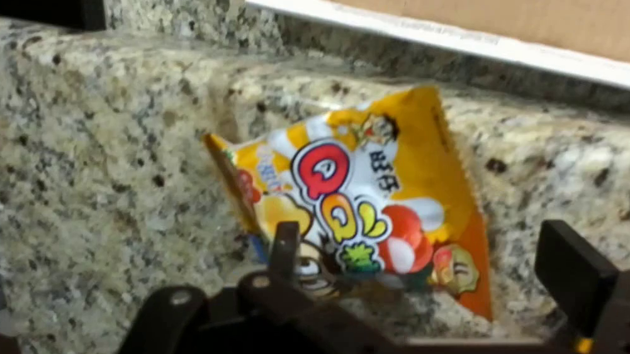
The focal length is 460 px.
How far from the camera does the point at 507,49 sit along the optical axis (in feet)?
0.750

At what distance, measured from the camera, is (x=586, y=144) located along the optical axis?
155 mm

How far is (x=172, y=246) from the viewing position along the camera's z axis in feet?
0.787

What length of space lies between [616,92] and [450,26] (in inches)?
3.75

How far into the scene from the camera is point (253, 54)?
29.2 centimetres

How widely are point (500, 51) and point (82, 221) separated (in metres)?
0.236

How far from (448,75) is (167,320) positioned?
8.83 inches

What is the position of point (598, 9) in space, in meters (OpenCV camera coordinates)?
(0.144, -0.085, 0.232)

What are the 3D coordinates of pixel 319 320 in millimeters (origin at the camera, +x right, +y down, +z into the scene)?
(1, 29, 94)

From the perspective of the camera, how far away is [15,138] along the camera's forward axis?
0.827 ft

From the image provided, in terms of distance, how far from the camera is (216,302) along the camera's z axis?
118 millimetres

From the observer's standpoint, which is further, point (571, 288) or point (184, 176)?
point (184, 176)

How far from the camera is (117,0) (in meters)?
0.337

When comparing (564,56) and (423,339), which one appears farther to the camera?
(564,56)

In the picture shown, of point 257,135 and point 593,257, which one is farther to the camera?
point 257,135

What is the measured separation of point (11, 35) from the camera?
23.4 cm

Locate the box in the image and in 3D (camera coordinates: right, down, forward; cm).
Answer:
(592, 68), at (13.4, -5.2, 22.0)

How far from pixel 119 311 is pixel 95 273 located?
0.089 feet
